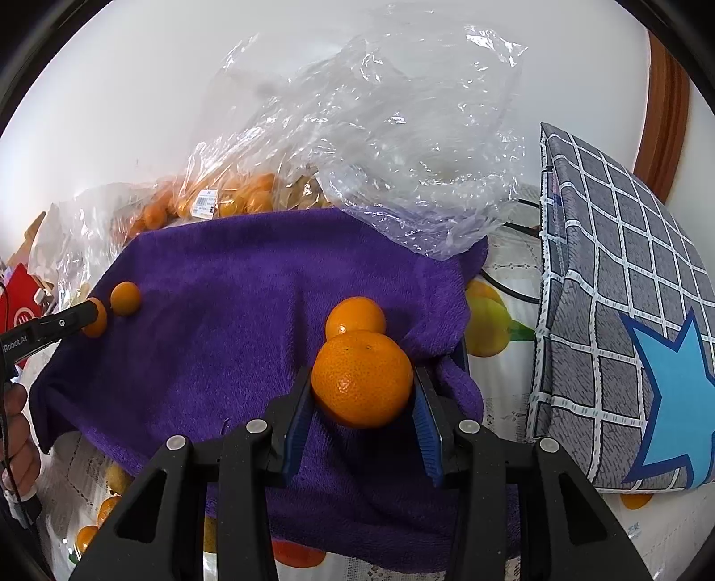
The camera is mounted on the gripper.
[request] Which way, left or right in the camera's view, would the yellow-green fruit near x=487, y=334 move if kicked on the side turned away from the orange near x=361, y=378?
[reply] Left
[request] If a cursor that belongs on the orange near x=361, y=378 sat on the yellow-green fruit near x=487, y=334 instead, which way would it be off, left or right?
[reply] Right
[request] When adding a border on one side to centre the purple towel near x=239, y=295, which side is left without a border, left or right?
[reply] Right
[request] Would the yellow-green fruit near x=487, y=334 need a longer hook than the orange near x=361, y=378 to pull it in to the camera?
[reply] Yes
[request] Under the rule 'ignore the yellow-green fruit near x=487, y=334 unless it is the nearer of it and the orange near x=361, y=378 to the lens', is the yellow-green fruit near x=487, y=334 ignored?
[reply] Yes
